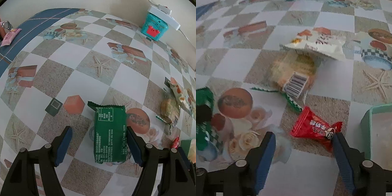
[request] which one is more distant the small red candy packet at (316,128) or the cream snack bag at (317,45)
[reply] cream snack bag
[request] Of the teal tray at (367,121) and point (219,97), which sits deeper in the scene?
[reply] point (219,97)
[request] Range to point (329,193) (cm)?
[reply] 11
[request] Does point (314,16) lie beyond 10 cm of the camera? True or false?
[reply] true
